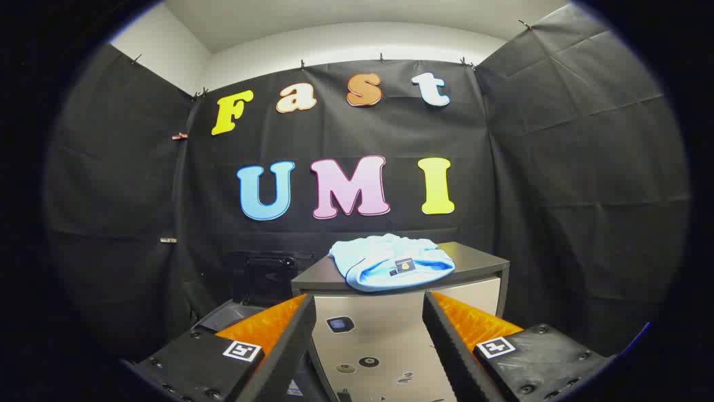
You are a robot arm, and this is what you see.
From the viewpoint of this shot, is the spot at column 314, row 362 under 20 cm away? no
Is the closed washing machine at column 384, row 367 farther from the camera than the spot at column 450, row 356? yes
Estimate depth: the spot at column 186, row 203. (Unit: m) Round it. about 1.09 m
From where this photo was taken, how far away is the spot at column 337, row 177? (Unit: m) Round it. about 1.05 m
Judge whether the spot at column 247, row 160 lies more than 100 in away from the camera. no
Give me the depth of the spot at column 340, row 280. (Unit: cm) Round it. about 38 cm
